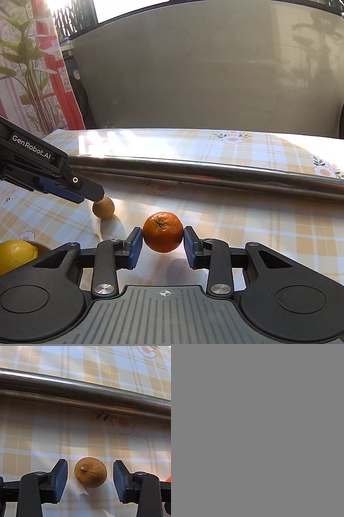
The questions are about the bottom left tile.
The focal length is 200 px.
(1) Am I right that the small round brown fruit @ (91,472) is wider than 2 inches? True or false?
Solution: False
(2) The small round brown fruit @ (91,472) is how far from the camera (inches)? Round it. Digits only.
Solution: 7
